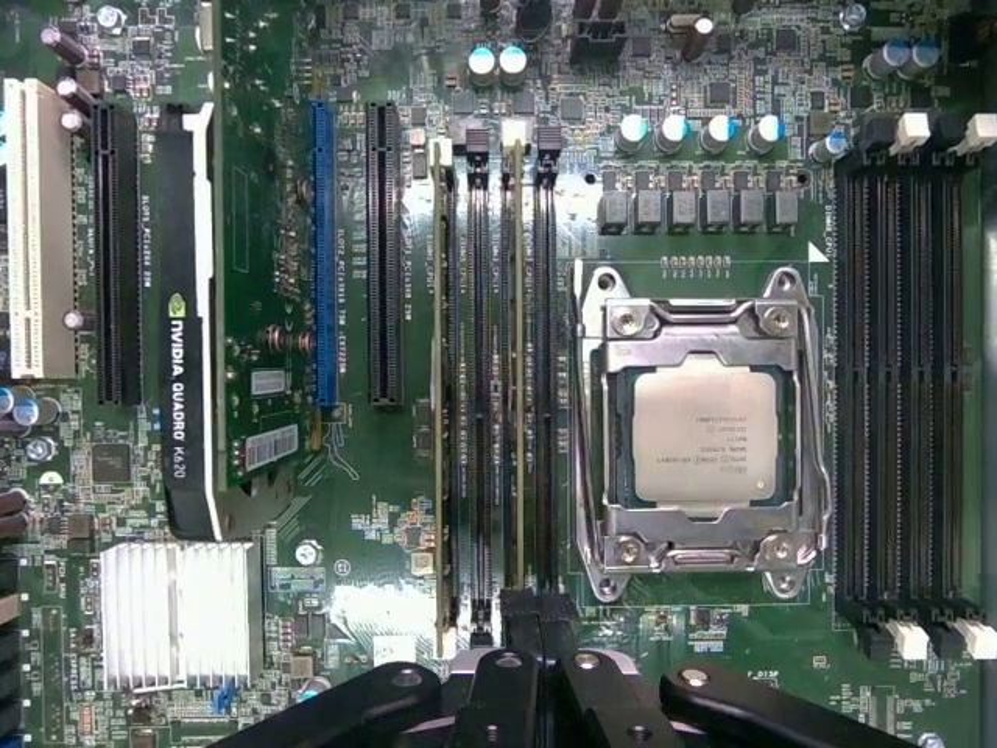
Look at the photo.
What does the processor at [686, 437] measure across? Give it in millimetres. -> roughly 44 mm
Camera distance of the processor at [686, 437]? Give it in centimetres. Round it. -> roughly 18 cm
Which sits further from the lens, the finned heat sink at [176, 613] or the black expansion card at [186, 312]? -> the finned heat sink
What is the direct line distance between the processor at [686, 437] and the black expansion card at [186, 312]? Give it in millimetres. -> roughly 137 mm
